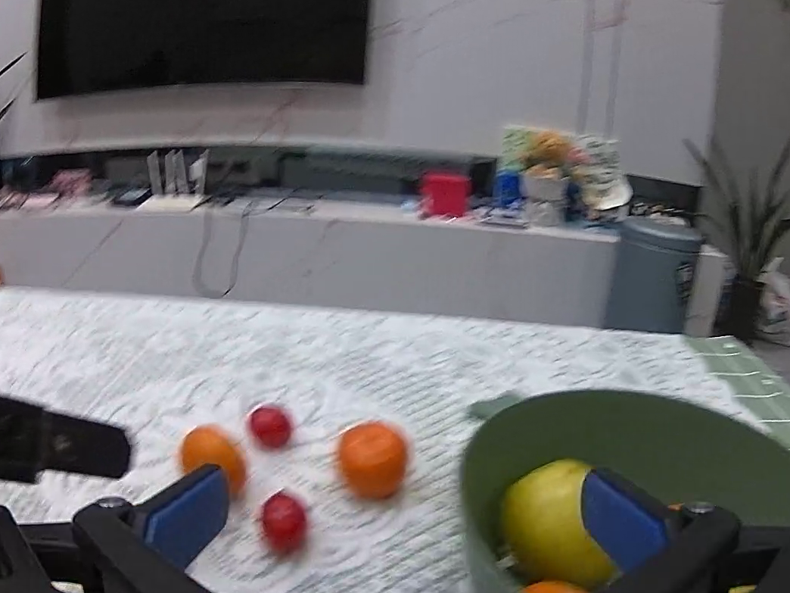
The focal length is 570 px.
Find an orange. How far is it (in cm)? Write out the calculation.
Position in the image: (371, 454)
Edge pixels: (372, 422), (372, 498)
Size in the image = 498 - 422 = 76 px
Actual size ≈ 4.6 cm
Depth = focal length * actual size / size in the image = 570 * 4.6 / 76 = 34.5 cm
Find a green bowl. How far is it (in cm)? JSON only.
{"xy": [682, 450], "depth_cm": 30.3}
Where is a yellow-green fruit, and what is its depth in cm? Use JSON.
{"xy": [548, 539], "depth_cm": 25.2}
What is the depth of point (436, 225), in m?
1.621
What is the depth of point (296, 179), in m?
1.873
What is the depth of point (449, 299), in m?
1.700
